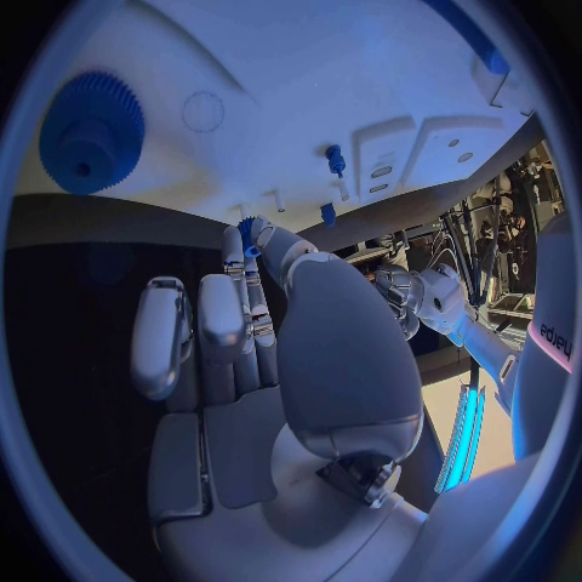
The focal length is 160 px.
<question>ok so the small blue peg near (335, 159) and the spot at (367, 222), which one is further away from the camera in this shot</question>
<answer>spot at (367, 222)</answer>
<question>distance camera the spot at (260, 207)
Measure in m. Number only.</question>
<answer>0.182</answer>
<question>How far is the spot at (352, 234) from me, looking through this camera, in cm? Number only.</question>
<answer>44.8</answer>
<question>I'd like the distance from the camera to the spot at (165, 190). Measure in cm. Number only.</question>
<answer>10.0</answer>
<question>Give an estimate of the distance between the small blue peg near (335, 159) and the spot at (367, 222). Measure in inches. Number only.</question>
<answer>11.7</answer>
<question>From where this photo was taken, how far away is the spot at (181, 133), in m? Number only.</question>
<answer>0.065</answer>
